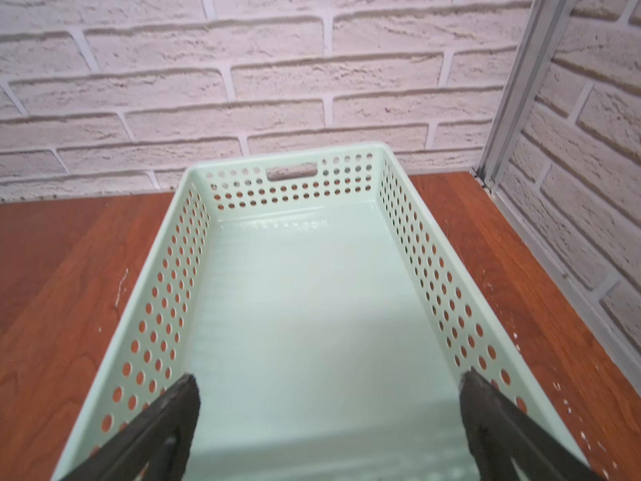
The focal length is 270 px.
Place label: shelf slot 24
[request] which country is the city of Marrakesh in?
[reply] Morocco
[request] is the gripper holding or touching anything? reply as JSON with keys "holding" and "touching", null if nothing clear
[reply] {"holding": null, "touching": null}
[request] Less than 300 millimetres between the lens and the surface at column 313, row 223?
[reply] No.
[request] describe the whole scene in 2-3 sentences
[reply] An empty pale green plastic basket with rows of round holes in its sides sits on a reddish-brown wood-grain surface. Behind it and to the right are walls with a whitish brick pattern, with a metal-looking strip near the corner. Two dark gripper fingers show at the bottom of the view.
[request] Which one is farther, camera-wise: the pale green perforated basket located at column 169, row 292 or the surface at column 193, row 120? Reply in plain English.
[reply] In this photo, of the pale green perforated basket located at column 169, row 292 and the surface at column 193, row 120, the more distant one is the surface at column 193, row 120.
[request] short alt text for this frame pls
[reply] Empty pale green basket on wooden surface
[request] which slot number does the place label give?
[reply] Slot 24
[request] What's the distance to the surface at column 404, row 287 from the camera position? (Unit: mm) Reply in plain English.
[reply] The surface at column 404, row 287 lies at roughly 297 millimetres from the camera.
